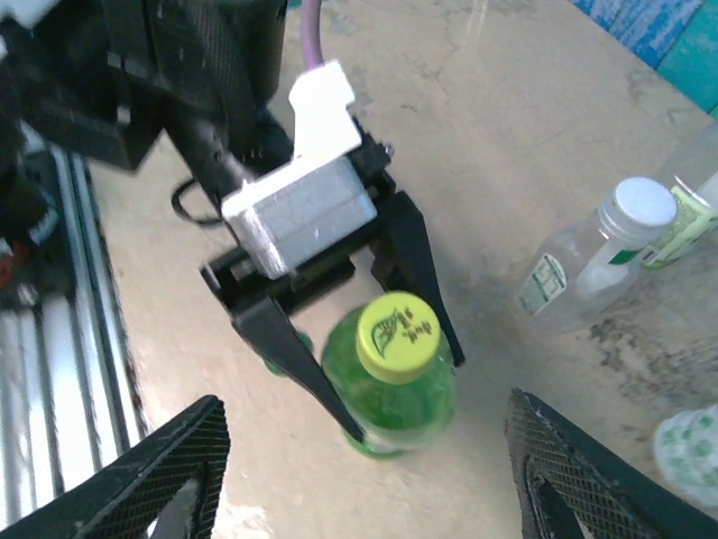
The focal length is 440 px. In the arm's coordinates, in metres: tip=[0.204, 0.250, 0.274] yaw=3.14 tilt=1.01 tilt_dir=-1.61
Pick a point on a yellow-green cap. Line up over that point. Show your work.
Yellow-green cap: at (397, 330)
Spot straight below the gripper: (350, 491)
Gap right in the image ≈ 0.013 m
Gap up in the image ≈ 0.039 m
Image right, in the arm's axes = (cos(yaw), sin(yaw)) = (cos(3.14), sin(3.14)) = (-1.000, 0.002)
Image up, in the arm's axes = (-sin(yaw), cos(yaw)) = (-0.002, -1.000)
Move = gap right · image right + gap up · image up = 0.013 · (-1.000, 0.002) + 0.039 · (-0.002, -1.000) = (-0.013, -0.039) m
New position = tip + move = (0.204, 0.250) + (-0.013, -0.039) = (0.191, 0.211) m
Distance to move = √((-0.013)² + (-0.039)²) = 0.041 m
Lined up before moving (within 0.02 m)? 0.041 ≥ 0.02, so no
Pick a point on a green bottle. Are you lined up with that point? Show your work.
Green bottle: at (387, 362)
Spot straight below the gripper: (350, 491)
Gap right in the image ≈ 0.010 m
Gap up in the image ≈ 0.028 m
Image right, in the arm's axes = (cos(yaw), sin(yaw)) = (cos(3.14), sin(3.14)) = (-1.000, 0.002)
Image up, in the arm's axes = (-sin(yaw), cos(yaw)) = (-0.002, -1.000)
Move = gap right · image right + gap up · image up = 0.010 · (-1.000, 0.002) + 0.028 · (-0.002, -1.000) = (-0.010, -0.028) m
New position = tip + move = (0.204, 0.250) + (-0.010, -0.028) = (0.194, 0.222) m
Distance to move = √((-0.010)² + (-0.028)²) = 0.030 m
Lined up (within 0.02 m)? 0.030 ≥ 0.02, so no
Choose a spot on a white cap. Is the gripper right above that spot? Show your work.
White cap: at (640, 210)
Spot straight below the gripper: (350, 491)
Gap right in the image ≈ 0.171 m
Gap up in the image ≈ 0.141 m
Image right, in the arm's axes = (cos(yaw), sin(yaw)) = (cos(3.14), sin(3.14)) = (-1.000, 0.002)
Image up, in the arm's axes = (-sin(yaw), cos(yaw)) = (-0.002, -1.000)
Move = gap right · image right + gap up · image up = 0.171 · (-1.000, 0.002) + 0.141 · (-0.002, -1.000) = (-0.171, -0.141) m
New position = tip + move = (0.204, 0.250) + (-0.171, -0.141) = (0.033, 0.109) m
Distance to move = √((-0.171)² + (-0.141)²) = 0.222 m
Lined up (within 0.02 m)? 0.222 ≥ 0.02, so no
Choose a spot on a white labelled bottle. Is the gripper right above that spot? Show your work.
White labelled bottle: at (689, 173)
Spot straight below the gripper: (350, 491)
Gap right in the image ≈ 0.248 m
Gap up in the image ≈ 0.201 m
Image right, in the arm's axes = (cos(yaw), sin(yaw)) = (cos(3.14), sin(3.14)) = (-1.000, 0.002)
Image up, in the arm's axes = (-sin(yaw), cos(yaw)) = (-0.002, -1.000)
Move = gap right · image right + gap up · image up = 0.248 · (-1.000, 0.002) + 0.201 · (-0.002, -1.000) = (-0.248, -0.201) m
New position = tip + move = (0.204, 0.250) + (-0.248, -0.201) = (-0.044, 0.049) m
Distance to move = √((-0.248)² + (-0.201)²) = 0.319 m
Lined up (within 0.02 m)? 0.319 ≥ 0.02, so no
